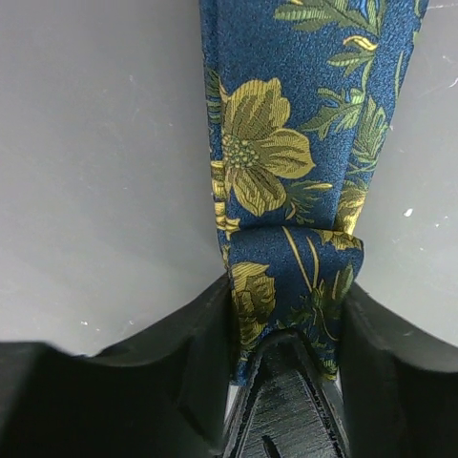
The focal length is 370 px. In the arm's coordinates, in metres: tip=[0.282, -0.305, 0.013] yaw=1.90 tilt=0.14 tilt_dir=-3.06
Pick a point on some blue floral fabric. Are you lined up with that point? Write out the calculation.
Blue floral fabric: at (305, 73)
Spot straight below the gripper: (283, 277)
Error right in the image ≈ 0.006 m
Error up in the image ≈ 0.085 m
Image right, in the arm's axes = (cos(yaw), sin(yaw)) = (cos(1.90), sin(1.90)) = (-0.323, 0.946)
Image up, in the arm's axes = (-sin(yaw), cos(yaw)) = (-0.946, -0.323)
Move = error right × image right + error up × image up = 0.006 × (-0.323, 0.946) + 0.085 × (-0.946, -0.323) = (-0.082, -0.022) m
Goal = tip + move = (0.282, -0.305) + (-0.082, -0.022) = (0.200, -0.327) m
Distance to move = √((-0.082)² + (-0.022)²) = 0.085 m
Lined up (within 0.02 m)? 0.085 ≥ 0.02, so no
